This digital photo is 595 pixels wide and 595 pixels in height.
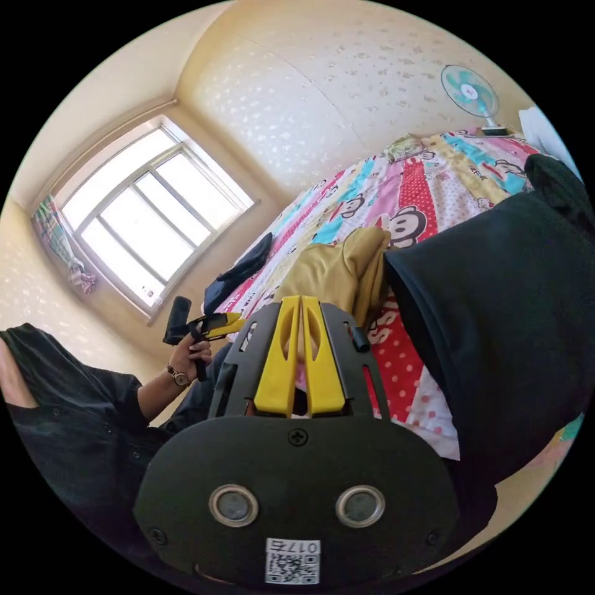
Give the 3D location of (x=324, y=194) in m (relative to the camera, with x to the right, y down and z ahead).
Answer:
(0.213, -0.860, 1.197)

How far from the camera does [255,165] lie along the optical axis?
182.7 cm

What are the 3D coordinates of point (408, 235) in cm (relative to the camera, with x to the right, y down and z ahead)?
(25.9, -15.9, 34.0)

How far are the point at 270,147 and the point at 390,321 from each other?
228.0 cm

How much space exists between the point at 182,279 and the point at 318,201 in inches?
61.30

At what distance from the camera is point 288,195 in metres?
2.047

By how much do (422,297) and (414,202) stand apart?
44.9 centimetres

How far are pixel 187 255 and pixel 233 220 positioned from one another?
697 mm

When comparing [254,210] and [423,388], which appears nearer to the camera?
[423,388]

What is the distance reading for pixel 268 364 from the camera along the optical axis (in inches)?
2.90

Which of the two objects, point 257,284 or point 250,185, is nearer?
point 257,284

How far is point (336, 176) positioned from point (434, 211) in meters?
1.475

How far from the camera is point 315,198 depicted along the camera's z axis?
128.4cm

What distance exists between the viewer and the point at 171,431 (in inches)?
13.10

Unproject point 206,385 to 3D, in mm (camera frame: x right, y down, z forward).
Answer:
(-298, 268, 488)

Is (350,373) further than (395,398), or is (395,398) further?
(395,398)

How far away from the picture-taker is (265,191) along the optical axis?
2103 millimetres

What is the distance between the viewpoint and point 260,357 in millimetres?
76

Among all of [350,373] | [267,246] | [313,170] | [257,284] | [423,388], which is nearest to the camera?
[350,373]

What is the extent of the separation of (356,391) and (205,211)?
250.1cm

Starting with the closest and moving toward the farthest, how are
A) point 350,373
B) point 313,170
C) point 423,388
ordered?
1. point 350,373
2. point 423,388
3. point 313,170

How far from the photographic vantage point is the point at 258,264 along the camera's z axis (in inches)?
36.43

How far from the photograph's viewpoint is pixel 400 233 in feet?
1.195
